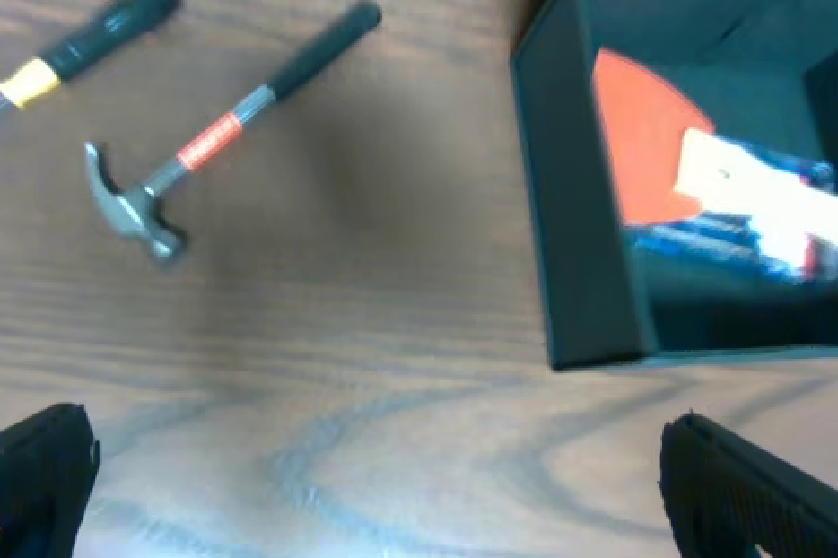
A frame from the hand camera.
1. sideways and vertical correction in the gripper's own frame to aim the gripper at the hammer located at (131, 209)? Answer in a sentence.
It's 0.114 m to the left and 0.034 m down in the gripper's frame.
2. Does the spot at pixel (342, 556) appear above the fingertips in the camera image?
No.
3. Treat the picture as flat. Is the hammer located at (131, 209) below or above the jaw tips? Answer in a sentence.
The hammer located at (131, 209) appears above the jaw tips in the picture.
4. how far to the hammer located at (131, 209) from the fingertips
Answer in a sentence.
From the end effector fingertips to the hammer located at (131, 209) it is 0.212 m.
